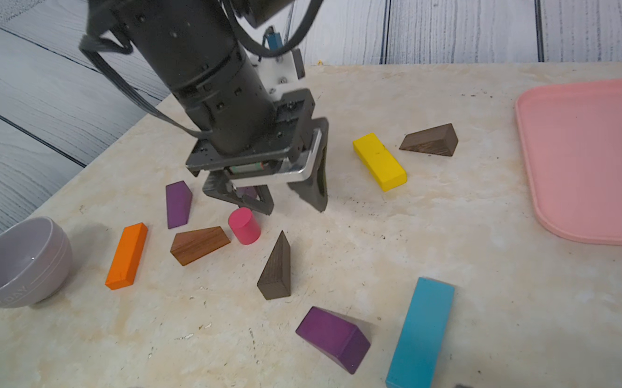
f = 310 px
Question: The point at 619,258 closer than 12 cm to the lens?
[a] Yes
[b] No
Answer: b

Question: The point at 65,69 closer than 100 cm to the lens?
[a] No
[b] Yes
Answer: b

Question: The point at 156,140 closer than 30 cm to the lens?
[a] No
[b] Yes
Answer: a

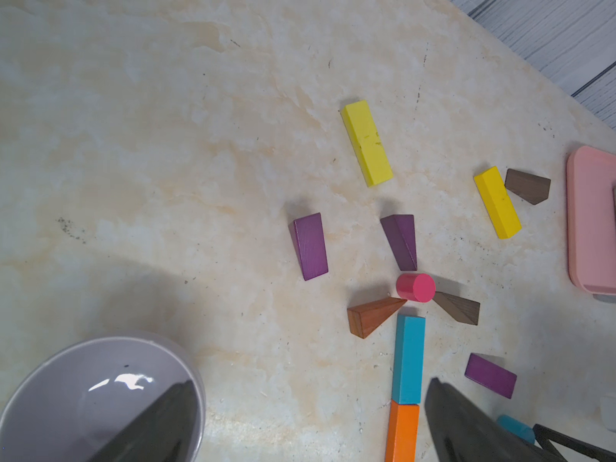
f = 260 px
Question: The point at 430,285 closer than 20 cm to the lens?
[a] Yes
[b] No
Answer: b

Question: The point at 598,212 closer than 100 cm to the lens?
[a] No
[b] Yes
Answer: b

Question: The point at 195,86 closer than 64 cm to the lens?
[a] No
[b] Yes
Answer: b

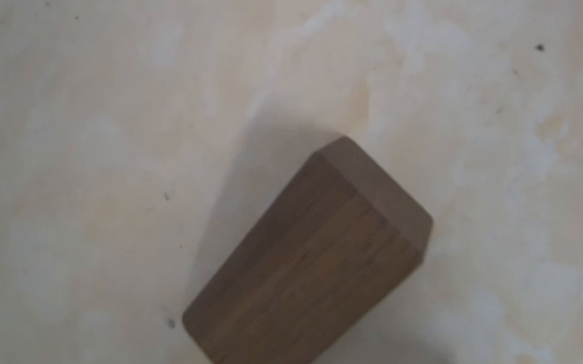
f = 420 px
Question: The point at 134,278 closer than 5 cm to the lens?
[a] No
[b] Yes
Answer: a

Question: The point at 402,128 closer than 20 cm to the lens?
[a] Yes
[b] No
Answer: a

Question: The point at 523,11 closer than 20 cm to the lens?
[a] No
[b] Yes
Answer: b

